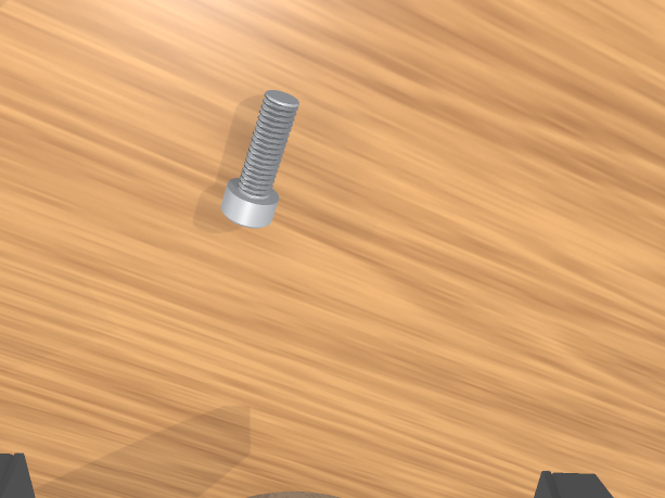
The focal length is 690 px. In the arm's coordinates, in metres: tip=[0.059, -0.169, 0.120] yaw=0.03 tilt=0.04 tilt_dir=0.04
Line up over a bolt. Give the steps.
Bolt: at (261, 164)
Spot straight below the gripper: (284, 283)
Offset right in the image ~ -0.006 m
Offset up in the image ~ 0.038 m
Image right, in the arm's axes = (cos(yaw), sin(yaw)) = (cos(0.03), sin(0.03)) = (1.000, 0.030)
Image up, in the arm's axes = (-sin(yaw), cos(yaw)) = (-0.030, 1.000)
Move = offset right * image right + offset up * image up = -0.006 * (1.000, 0.030) + 0.038 * (-0.030, 1.000) = (-0.007, 0.038) m
Goal = tip + move = (0.059, -0.169) + (-0.007, 0.038) = (0.052, -0.131) m
Distance to move = sqrt((-0.007)**2 + 0.038**2) = 0.039 m
Lined up before the move (within 0.02 m)? 0.039 >= 0.02, so no
